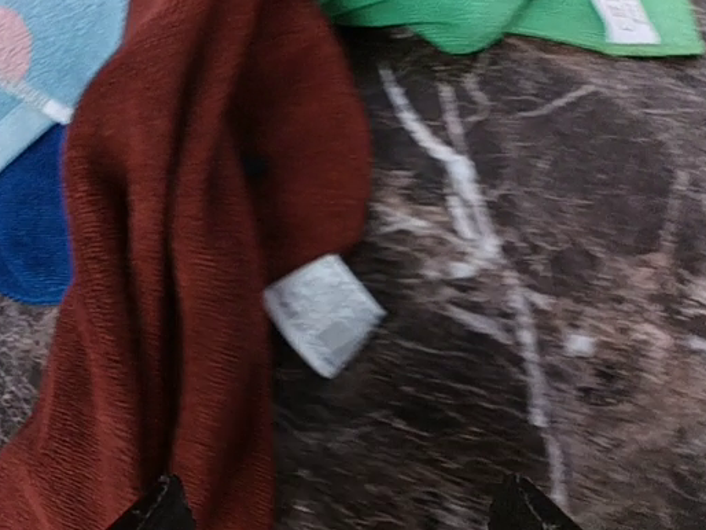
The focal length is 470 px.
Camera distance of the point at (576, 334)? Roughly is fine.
about 0.13 m

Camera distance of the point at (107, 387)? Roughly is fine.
about 0.10 m

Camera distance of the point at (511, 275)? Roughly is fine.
about 0.13 m

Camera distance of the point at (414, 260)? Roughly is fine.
about 0.14 m

